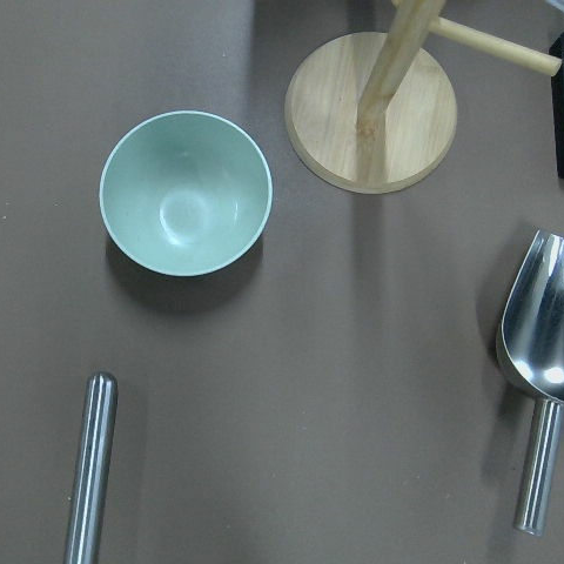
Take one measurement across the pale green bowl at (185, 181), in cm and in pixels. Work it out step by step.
Actual size ≈ 13.4 cm
Edge pixels: (100, 193), (272, 193)
Size in pixels = 272 - 100 = 172 px
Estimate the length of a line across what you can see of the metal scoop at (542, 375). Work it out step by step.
Actual size ≈ 22.9 cm
Edge pixels: (542, 230), (542, 532)
Size in pixels = 532 - 230 = 302 px
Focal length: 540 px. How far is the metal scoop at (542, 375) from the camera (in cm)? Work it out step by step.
Depth = focal length * actual size / size in pixels = 540 * 22.9 / 302 = 40.9 cm
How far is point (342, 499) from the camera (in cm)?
42.8
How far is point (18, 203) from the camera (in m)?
0.48
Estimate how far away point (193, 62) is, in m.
0.50
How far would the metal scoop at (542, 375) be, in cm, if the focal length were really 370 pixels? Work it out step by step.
Depth = focal length * actual size / size in pixels = 370 * 22.9 / 302 = 28.1 cm
